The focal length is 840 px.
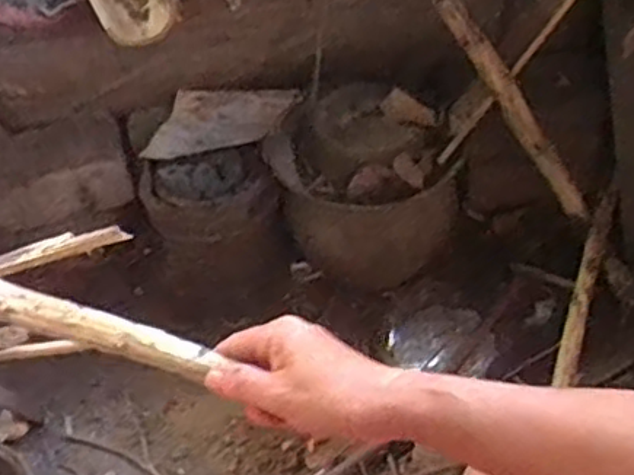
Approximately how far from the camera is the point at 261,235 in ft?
4.105

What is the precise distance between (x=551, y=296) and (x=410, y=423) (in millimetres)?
842

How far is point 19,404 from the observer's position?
1199 mm

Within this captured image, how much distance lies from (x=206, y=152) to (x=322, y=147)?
0.537ft

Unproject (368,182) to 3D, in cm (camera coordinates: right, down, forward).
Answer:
(6.7, -7.2, 109.1)

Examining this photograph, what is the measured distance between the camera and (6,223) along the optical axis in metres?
1.292

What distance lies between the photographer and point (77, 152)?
125.8 centimetres

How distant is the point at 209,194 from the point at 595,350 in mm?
644

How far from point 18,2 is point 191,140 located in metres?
0.308

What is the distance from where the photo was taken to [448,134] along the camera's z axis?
1162mm

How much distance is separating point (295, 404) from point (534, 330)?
84.7 centimetres

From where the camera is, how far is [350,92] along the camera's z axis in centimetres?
117.5

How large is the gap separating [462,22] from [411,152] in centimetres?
19.9

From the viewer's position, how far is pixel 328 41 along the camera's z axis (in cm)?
117.3

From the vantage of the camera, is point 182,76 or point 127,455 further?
point 182,76

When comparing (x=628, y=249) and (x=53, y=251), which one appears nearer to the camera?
(x=53, y=251)

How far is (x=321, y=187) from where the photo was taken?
1120 millimetres

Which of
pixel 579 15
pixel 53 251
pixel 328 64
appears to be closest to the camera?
pixel 53 251

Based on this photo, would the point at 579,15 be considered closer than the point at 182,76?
Yes

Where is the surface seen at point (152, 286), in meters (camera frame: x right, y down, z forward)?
(-0.274, 0.081, 1.391)

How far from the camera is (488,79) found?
3.504 feet

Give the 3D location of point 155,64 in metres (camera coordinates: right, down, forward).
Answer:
(-0.248, -0.264, 1.275)

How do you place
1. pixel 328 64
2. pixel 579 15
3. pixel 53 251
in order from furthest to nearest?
1. pixel 328 64
2. pixel 579 15
3. pixel 53 251
